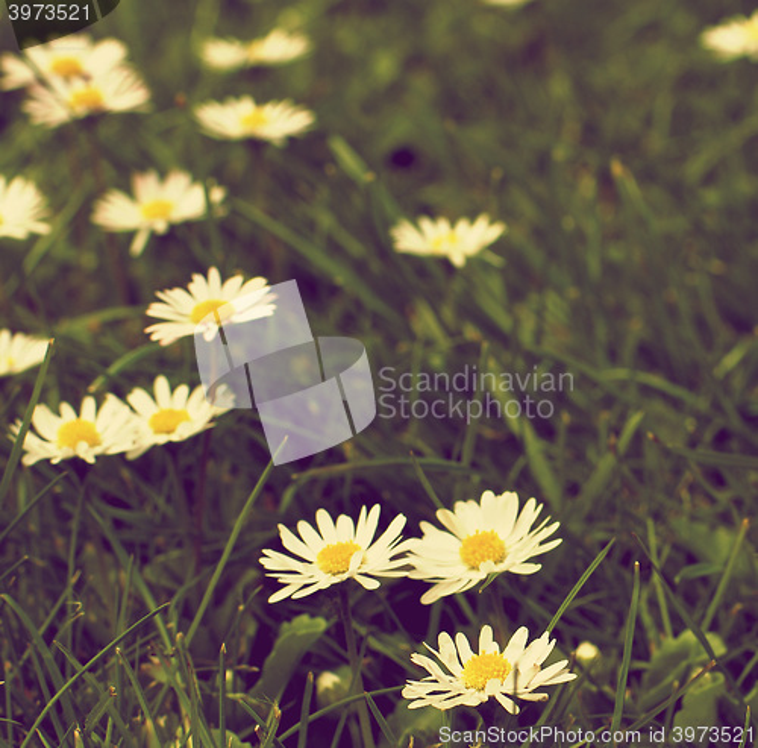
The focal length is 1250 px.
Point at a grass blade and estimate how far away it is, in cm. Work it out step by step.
Position in the image: (231, 546)
Edge pixels: (187, 645), (285, 439)
Apparent span = √((285 − 187)² + (645 − 439)²) = 228 px
True span ≈ 3.7 cm
Depth = focal length × true span / apparent span = 1250 × 3.7 / 228 = 20.3 cm
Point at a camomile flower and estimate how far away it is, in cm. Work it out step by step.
Position in the image: (485, 672)
Edge pixels: (408, 682), (567, 662)
Apparent span = √((567 − 408)² + (682 − 662)²) = 160 px
True span ≈ 2.4 cm
Depth = focal length × true span / apparent span = 1250 × 2.4 / 160 = 18.8 cm
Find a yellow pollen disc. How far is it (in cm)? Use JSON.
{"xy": [485, 669], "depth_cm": 18.3}
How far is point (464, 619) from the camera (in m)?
0.229
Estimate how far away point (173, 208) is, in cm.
30.0
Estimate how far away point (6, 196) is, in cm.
27.7
